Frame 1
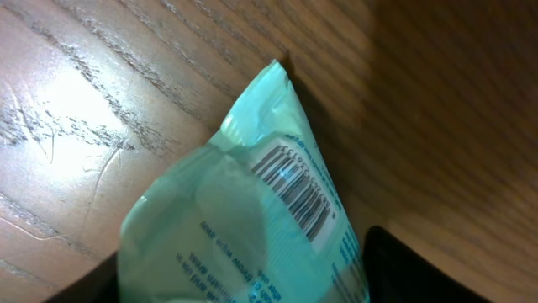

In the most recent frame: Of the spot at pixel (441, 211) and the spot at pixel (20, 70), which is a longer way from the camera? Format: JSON {"estimate": "spot at pixel (441, 211)"}
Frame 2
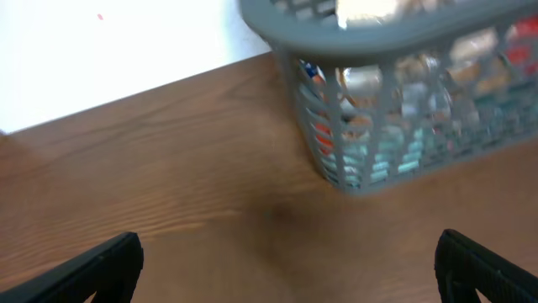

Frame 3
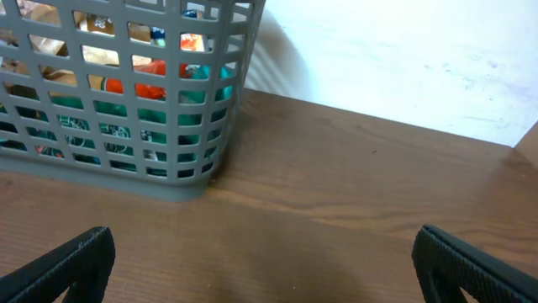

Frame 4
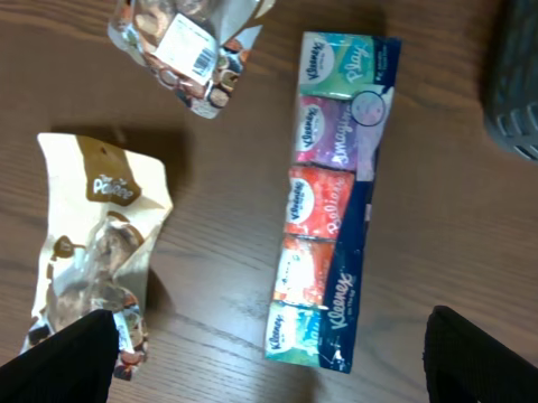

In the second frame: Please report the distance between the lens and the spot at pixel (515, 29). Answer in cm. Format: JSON {"estimate_cm": 17.2}
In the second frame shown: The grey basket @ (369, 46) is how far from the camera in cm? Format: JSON {"estimate_cm": 14.9}
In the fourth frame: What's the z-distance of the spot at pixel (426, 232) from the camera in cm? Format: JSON {"estimate_cm": 34.0}
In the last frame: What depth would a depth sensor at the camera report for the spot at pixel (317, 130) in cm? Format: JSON {"estimate_cm": 28.1}
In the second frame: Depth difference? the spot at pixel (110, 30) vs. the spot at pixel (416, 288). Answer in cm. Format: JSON {"estimate_cm": 19.9}
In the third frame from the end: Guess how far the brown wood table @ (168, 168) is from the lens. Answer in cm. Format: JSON {"estimate_cm": 46.7}
